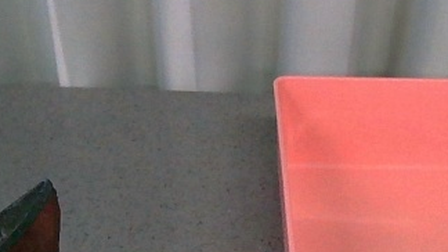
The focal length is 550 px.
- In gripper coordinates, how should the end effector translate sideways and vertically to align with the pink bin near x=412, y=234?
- right: 15.0 centimeters; down: 29.8 centimeters
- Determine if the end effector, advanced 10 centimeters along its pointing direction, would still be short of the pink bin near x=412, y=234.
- yes
